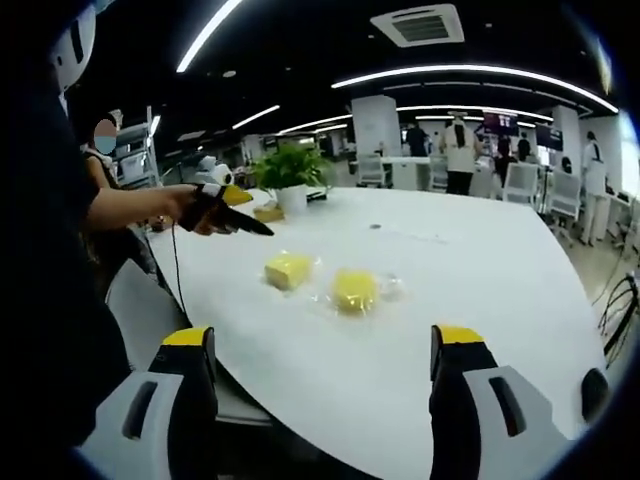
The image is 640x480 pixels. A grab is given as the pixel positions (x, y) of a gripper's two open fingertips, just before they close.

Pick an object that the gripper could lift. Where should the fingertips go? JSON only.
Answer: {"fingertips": [[332, 292], [377, 300]]}

